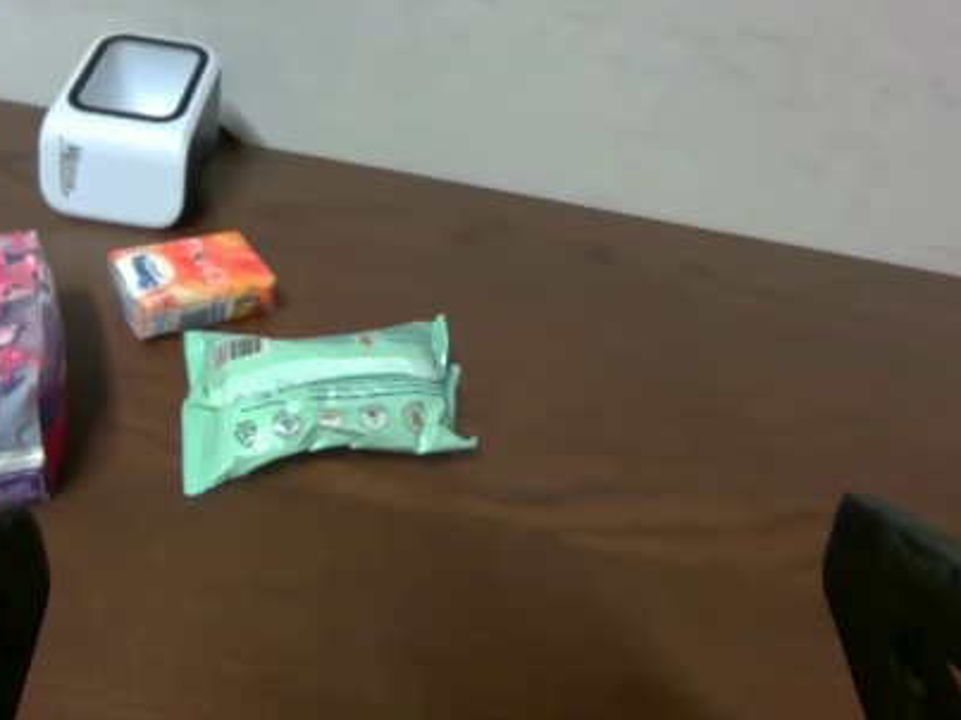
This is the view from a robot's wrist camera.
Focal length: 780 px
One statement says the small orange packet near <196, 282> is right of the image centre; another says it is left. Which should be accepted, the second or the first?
the second
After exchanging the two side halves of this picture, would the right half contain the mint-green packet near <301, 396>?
yes
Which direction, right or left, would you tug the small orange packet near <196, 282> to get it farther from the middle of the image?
left
